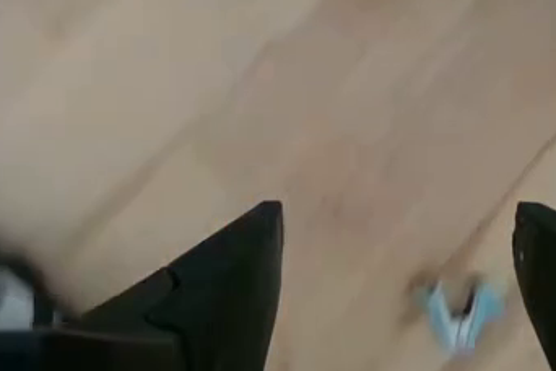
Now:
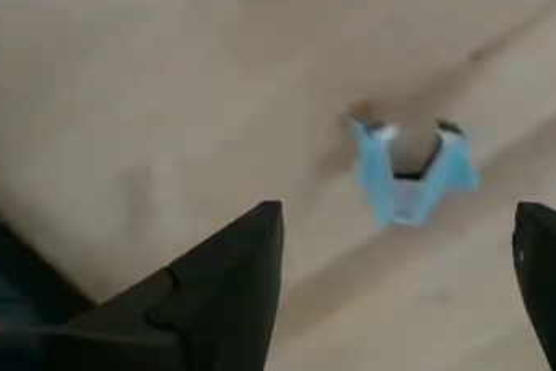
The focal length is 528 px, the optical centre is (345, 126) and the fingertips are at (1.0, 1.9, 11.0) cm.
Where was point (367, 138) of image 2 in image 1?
[428, 295]
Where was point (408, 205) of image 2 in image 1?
[462, 337]
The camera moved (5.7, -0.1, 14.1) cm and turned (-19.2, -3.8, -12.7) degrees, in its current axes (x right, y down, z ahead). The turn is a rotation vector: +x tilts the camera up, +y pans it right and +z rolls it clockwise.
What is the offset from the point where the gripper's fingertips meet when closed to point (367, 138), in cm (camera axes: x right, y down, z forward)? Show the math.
Match in image 1: (428, 295)
Lens distortion: small
With the camera's turn undone = (428, 295) rotated by (19.2, 3.8, 12.7) degrees = (440, 132)
Parallax in x = 440 - 367 = 73 px
Pixels from centre = 440 - 345 = 95 px
Depth = (focal length * move right - pixels from centre * move ahead) / parallax = (528 * 5.7 - 95 * 14.1) / 73 = (3009.6 - 1339.5) / 73 = 1670.1 / 73 = 22.9 cm
Right of the camera = (x - centre x) * depth / focal length = (367 - 345) * 22.9 / 528 = 1.0 cm
Down from the camera = (y - centre y) * depth / focal length = (138 - 126) * 22.9 / 528 = 0.5 cm
Offset = (right, down, depth) - fingertips = (1.0, 0.5, 22.9) - (1.0, 1.9, 11.0) = (0.0, -1.4, 11.9) cm
Between the fingers? no
